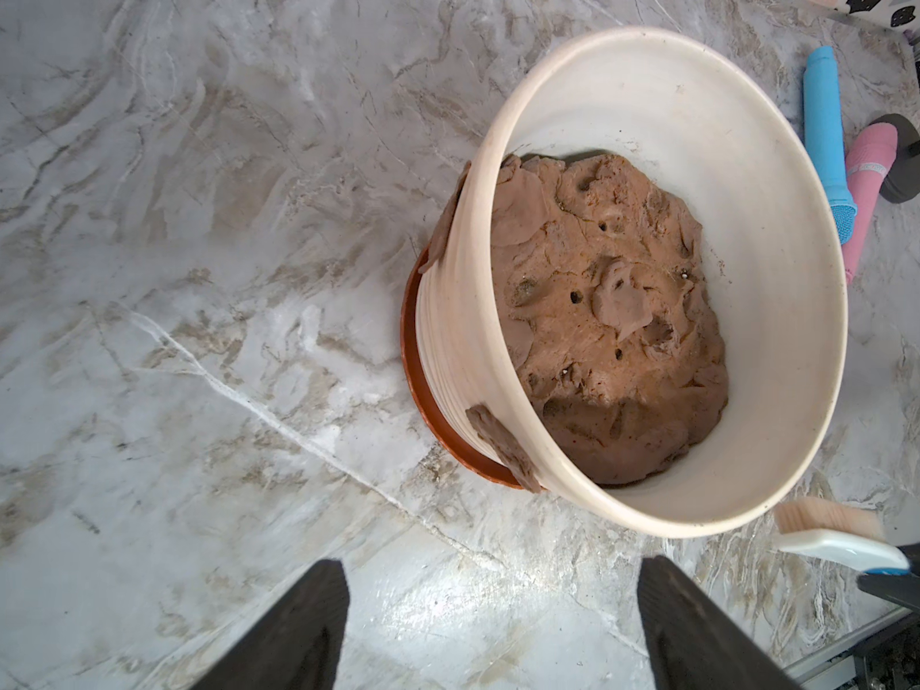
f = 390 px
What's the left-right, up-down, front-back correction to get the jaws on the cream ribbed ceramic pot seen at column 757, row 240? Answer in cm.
right by 15.4; up by 4.4; forward by 17.0
